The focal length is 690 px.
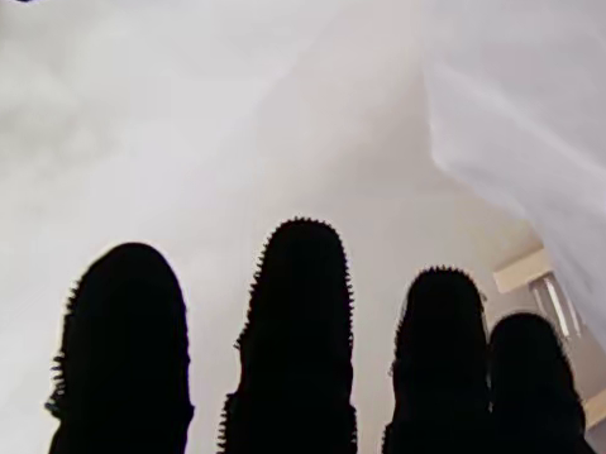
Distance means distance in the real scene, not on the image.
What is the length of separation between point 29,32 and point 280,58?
205 mm

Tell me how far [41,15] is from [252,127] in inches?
7.39

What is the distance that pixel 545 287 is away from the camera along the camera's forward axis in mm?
739

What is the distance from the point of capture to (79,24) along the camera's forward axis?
0.630 meters

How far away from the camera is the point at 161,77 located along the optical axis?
2.145 feet

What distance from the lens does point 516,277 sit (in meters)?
0.732

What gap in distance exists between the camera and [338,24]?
694 mm

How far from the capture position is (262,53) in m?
0.677

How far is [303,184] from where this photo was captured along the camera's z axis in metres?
0.697

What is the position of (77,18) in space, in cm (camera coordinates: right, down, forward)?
(-17.9, -17.0, 62.9)

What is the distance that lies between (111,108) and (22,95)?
0.067 meters

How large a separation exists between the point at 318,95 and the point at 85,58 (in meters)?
0.203

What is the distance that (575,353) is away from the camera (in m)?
0.761

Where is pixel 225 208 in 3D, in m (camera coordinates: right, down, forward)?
(-0.068, -0.016, 0.680)

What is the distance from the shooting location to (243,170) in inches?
26.84

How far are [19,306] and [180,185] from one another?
0.169 metres

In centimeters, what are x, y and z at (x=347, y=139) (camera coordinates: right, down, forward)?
(4.7, -8.6, 70.4)

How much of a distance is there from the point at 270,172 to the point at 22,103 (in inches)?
8.27
